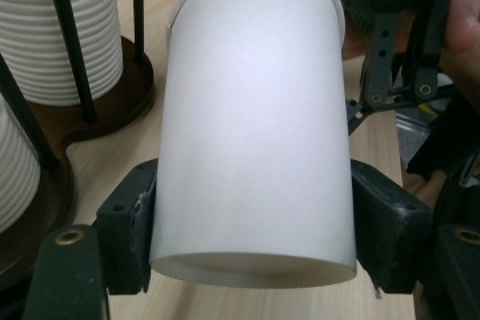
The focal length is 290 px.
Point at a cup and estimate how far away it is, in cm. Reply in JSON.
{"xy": [254, 148], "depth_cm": 6.5}
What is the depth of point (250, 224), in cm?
6.0
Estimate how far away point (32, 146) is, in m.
0.146
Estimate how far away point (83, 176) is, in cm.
17.1
